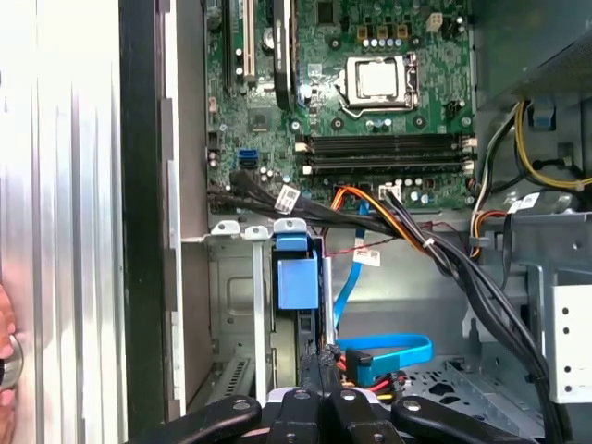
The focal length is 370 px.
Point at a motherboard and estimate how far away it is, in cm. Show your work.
Position in the image: (334, 92)
Edges: (207, 105), (471, 105)
Apparent size = 471 - 207 = 264 px
Physical size ~ 24.2 cm
Depth = focal length * physical size / apparent size = 370 * 24.2 / 264 = 33.9 cm
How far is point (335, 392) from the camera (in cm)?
11.5
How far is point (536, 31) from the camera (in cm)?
25.6
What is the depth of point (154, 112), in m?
0.179
